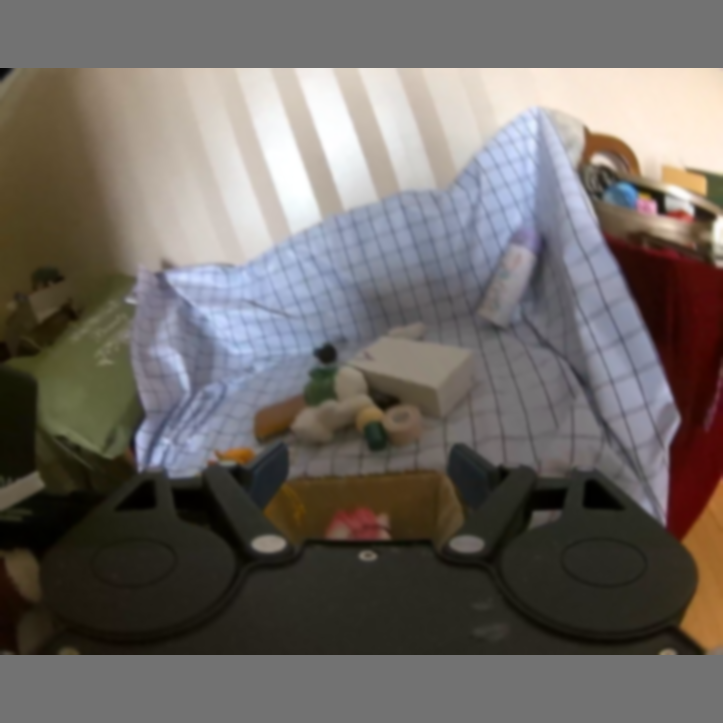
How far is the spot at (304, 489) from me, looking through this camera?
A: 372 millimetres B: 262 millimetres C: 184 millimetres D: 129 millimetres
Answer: A: 372 millimetres
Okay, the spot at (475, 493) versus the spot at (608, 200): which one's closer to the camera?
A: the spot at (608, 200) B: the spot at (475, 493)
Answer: B: the spot at (475, 493)
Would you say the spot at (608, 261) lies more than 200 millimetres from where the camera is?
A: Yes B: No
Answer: A: Yes
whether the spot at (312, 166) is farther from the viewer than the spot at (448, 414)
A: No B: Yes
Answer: B: Yes
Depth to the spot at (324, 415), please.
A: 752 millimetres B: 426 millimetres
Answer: B: 426 millimetres
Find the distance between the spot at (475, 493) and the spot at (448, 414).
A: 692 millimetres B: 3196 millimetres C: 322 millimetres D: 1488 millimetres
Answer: C: 322 millimetres
